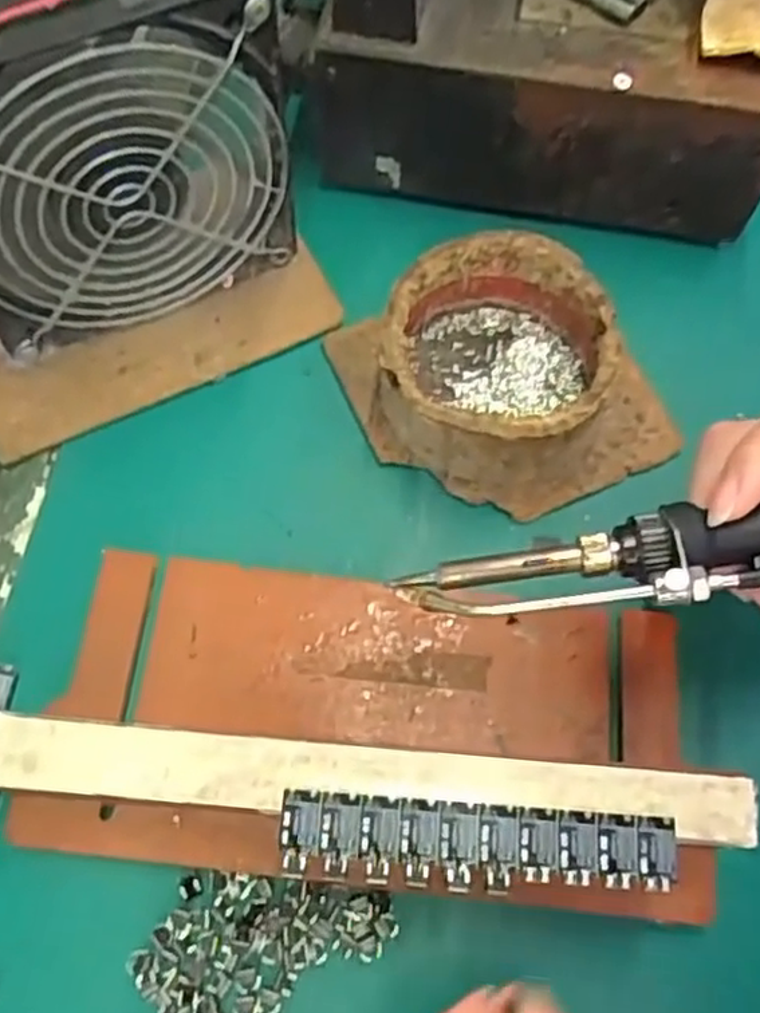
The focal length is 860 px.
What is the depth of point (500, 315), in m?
0.29
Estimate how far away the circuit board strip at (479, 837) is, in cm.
23.7
